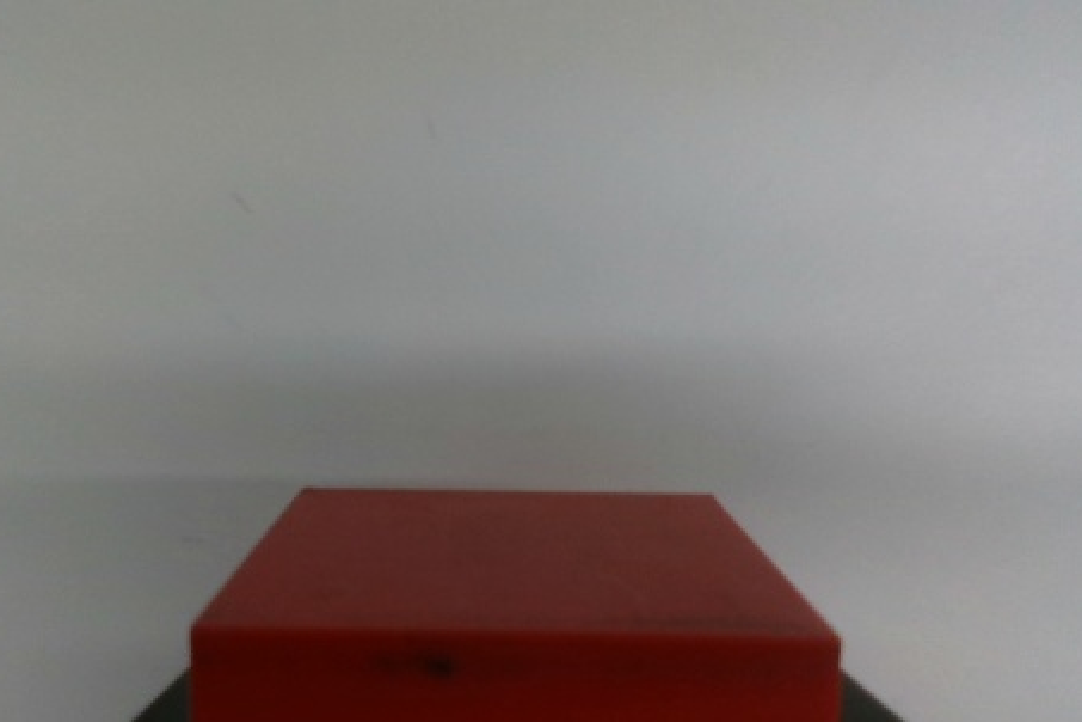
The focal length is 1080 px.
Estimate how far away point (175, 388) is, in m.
0.18
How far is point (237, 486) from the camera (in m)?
0.18
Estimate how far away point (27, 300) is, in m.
0.18
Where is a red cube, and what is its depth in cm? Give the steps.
Location: (514, 670)
Edges: (192, 675), (839, 675)
Apparent size = 839 - 192 = 647 px
True size: about 5.3 cm
Depth = focal length * true size / apparent size = 1080 * 5.3 / 647 = 8.8 cm
